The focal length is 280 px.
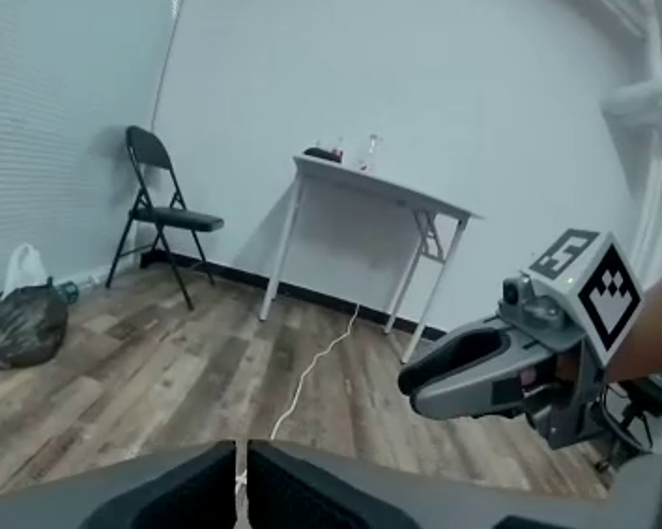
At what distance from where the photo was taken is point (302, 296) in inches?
71.89

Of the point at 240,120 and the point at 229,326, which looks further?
the point at 240,120

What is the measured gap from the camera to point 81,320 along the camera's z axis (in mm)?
751

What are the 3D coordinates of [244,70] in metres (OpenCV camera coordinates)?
(-0.438, -1.175, 1.488)

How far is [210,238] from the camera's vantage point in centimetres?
169.1

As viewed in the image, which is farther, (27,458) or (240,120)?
(240,120)

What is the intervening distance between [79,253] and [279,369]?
1.039m

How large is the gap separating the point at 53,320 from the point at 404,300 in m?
1.850

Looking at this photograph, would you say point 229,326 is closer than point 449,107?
Yes

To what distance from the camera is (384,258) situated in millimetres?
1816

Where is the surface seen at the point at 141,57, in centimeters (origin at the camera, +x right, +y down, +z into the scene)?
(-82.2, -106.3, 102.4)

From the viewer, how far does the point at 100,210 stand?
1.028 m

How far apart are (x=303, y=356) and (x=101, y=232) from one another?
1142 millimetres

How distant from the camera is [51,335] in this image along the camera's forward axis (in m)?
0.527

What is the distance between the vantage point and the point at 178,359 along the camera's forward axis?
0.793 meters

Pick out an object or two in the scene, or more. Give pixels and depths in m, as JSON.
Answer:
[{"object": "white table", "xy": [378, 182], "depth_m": 1.183}, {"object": "dark bag", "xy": [12, 329], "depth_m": 0.423}, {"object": "folding chair", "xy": [163, 210], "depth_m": 1.196}]

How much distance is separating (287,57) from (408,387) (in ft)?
6.081

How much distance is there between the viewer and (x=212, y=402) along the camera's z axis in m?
0.674
